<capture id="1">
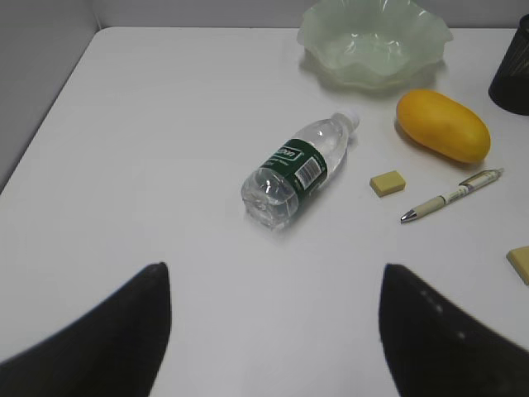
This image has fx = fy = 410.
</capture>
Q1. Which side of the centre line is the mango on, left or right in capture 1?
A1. right

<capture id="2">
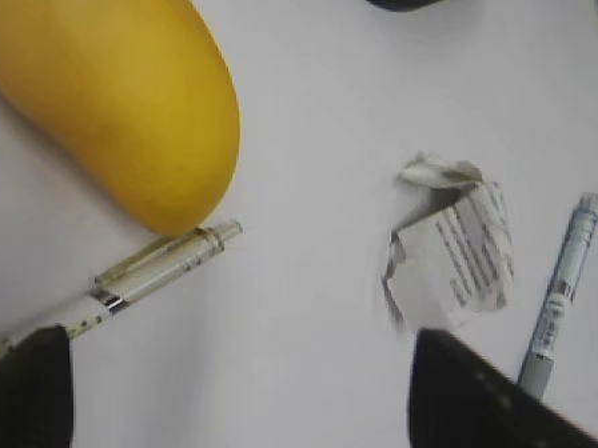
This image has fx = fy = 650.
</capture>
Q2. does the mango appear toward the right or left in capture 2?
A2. left

